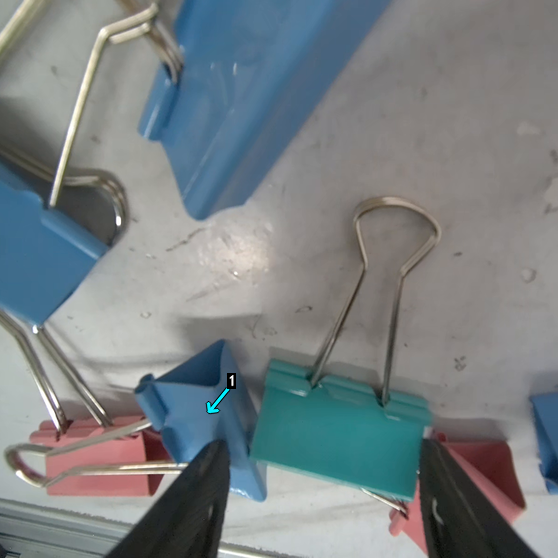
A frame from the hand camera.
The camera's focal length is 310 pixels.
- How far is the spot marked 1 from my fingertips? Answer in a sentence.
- The straight-line distance between the gripper tips and the spot marked 1 is 38 mm.
